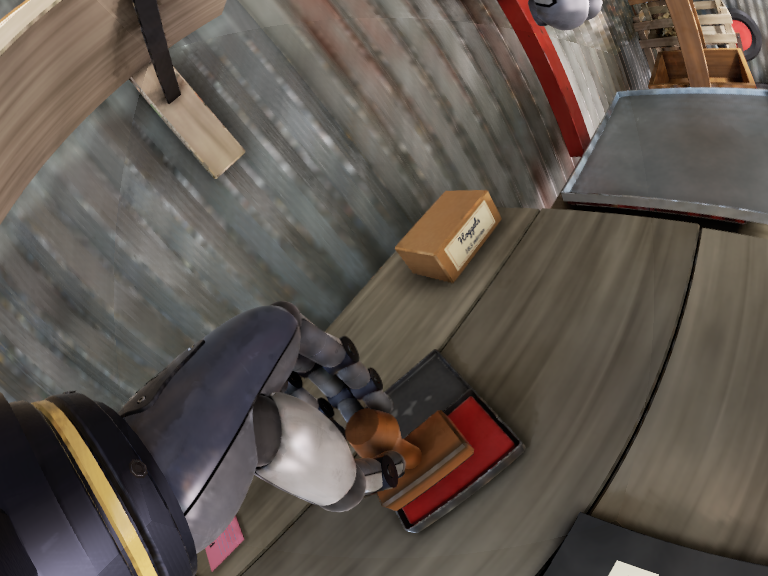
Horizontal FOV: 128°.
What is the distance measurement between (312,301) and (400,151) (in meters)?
0.292

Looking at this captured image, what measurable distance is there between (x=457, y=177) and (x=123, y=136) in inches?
22.57

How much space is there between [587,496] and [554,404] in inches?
3.13

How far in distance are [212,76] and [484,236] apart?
0.420m

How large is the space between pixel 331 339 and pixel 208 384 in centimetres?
8.3

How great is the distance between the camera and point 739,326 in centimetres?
16.2

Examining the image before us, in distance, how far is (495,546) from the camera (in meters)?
0.182

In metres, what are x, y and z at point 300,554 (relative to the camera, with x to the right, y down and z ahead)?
(-0.080, 0.255, 0.254)

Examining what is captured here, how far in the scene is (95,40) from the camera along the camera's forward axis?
0.160 m

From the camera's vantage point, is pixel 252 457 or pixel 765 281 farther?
pixel 765 281

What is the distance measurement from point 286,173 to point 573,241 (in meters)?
0.376

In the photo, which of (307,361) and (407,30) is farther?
(407,30)

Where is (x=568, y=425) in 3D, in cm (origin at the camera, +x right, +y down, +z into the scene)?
(13.7, 10.2, 21.6)

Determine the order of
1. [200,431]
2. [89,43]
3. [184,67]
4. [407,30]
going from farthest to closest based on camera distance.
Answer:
[407,30], [184,67], [89,43], [200,431]

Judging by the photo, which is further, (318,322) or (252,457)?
(318,322)

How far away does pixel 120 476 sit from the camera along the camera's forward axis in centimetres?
4.3

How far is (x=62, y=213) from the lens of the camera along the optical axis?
0.296 meters

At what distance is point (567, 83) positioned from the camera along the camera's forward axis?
596mm

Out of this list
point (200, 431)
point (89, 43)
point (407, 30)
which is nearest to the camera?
point (200, 431)

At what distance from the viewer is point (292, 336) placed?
0.122 meters

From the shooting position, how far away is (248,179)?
43.1 centimetres

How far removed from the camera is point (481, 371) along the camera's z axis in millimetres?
299

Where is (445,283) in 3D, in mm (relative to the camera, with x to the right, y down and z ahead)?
(75, -5, 415)
